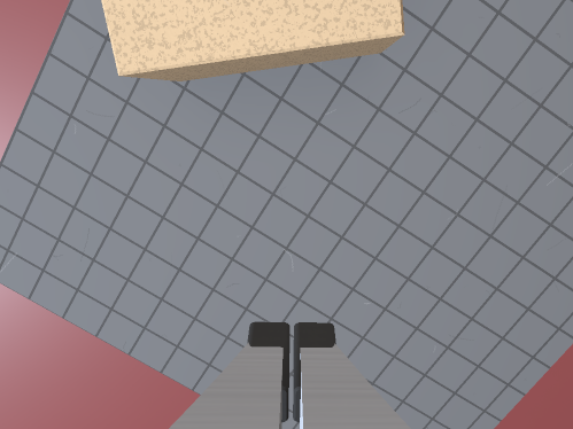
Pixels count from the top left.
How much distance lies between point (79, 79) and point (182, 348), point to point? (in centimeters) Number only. 13.3
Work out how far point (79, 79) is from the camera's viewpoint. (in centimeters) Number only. 20.9
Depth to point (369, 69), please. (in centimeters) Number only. 19.8
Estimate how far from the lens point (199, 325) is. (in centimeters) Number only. 23.3
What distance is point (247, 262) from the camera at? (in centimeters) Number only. 22.3
